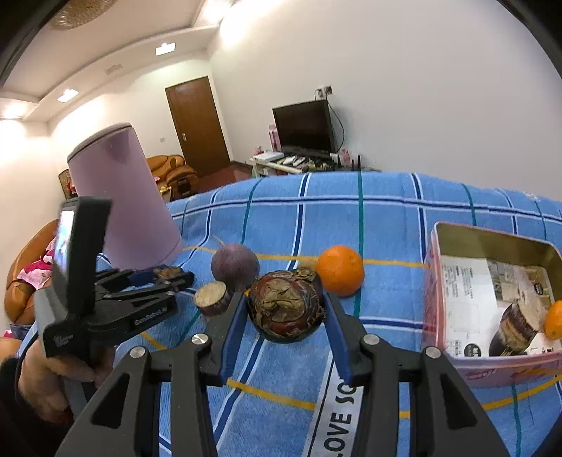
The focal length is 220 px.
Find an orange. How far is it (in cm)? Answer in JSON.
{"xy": [340, 270], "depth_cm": 18.4}
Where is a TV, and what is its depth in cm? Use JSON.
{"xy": [303, 124], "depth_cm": 167.9}
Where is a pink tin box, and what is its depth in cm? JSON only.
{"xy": [455, 240], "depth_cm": 18.3}
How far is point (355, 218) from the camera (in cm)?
25.5
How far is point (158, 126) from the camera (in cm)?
321.6
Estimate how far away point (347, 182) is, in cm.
27.6
